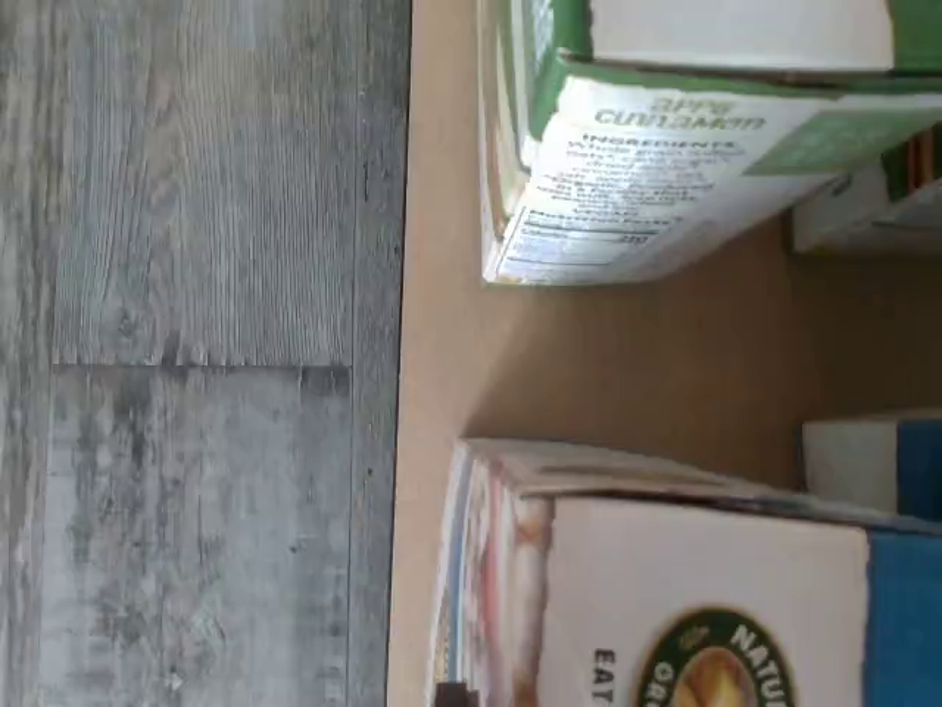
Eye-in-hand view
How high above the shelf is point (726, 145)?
17.6 cm
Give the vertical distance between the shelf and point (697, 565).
20.5 cm
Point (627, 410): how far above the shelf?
0.0 cm
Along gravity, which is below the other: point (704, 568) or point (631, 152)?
Point (631, 152)
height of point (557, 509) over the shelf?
20.5 cm
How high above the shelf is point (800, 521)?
20.2 cm
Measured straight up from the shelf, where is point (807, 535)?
20.3 cm
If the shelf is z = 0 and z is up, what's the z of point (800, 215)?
1.8 cm
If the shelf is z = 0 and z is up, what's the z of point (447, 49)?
0.0 cm
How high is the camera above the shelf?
32.1 cm
